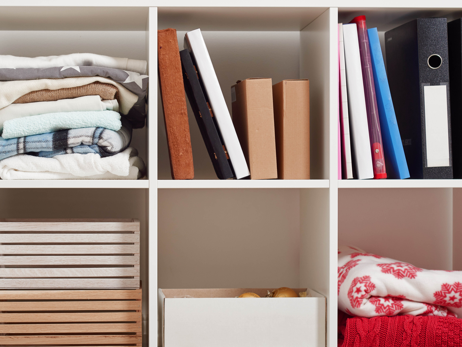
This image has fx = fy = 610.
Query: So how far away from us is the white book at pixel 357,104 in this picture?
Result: About 1.191 meters
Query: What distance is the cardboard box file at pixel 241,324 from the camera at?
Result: About 1.192 meters
